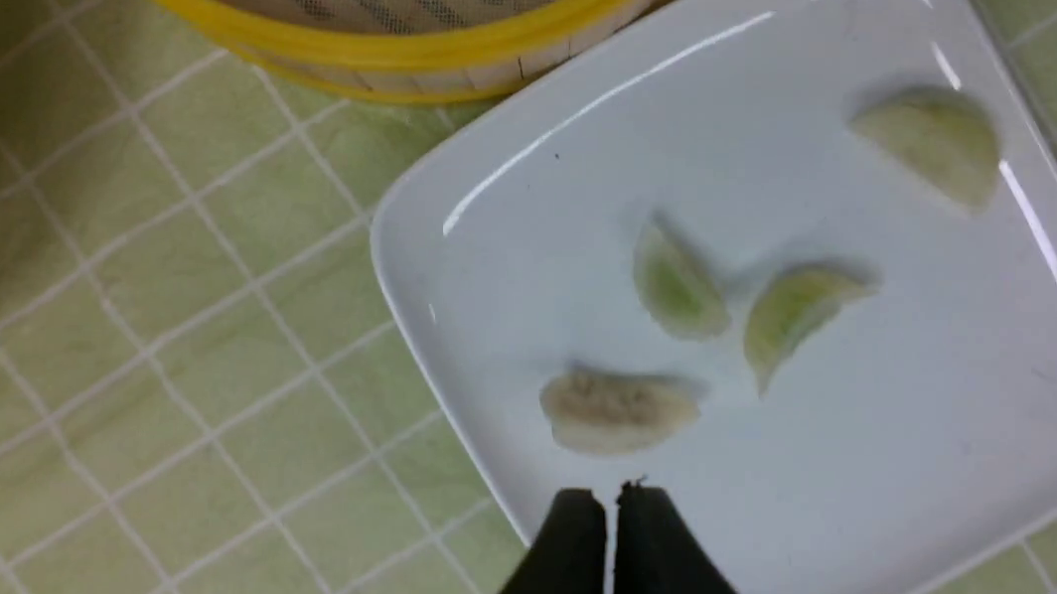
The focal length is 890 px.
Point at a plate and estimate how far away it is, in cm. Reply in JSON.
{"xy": [959, 410], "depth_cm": 34.3}
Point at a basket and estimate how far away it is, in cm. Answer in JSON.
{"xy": [301, 8], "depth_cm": 29.2}
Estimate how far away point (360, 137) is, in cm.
33.1
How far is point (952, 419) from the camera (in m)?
0.344
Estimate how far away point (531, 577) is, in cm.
9.1
